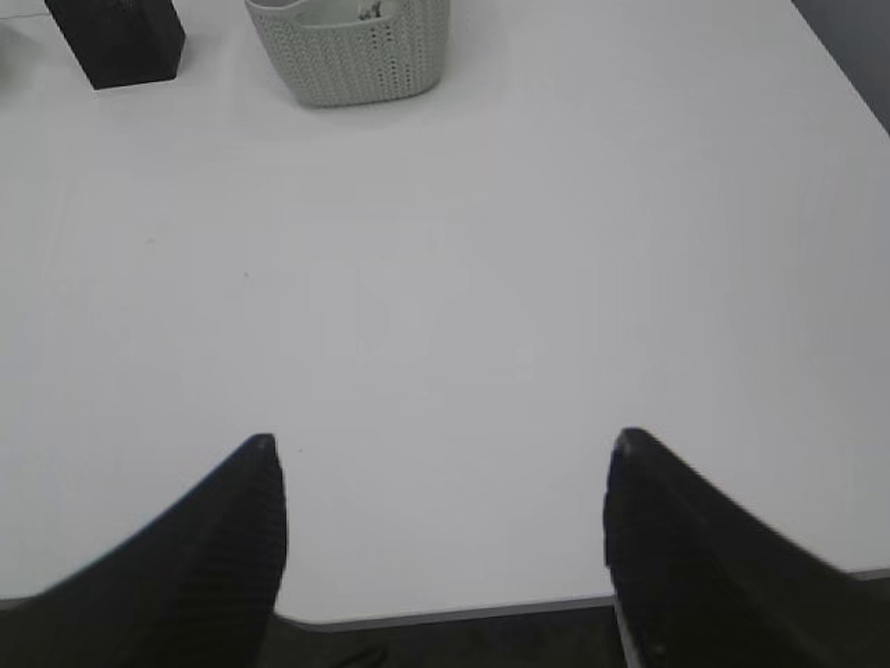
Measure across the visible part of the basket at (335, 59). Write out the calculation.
True size ~ 13.1 cm
Edge pixels: (269, 53), (444, 53)
Size in pixels = 444 - 269 = 175 px
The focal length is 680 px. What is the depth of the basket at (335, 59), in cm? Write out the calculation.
Distance = focal length * true size / size in pixels = 680 * 13.1 / 175 = 50.9 cm
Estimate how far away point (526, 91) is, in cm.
54.1
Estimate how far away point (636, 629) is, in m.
0.106
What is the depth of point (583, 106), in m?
0.524
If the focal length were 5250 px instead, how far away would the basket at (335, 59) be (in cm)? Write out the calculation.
Distance = focal length * true size / size in pixels = 5250 * 13.1 / 175 = 393.0 cm
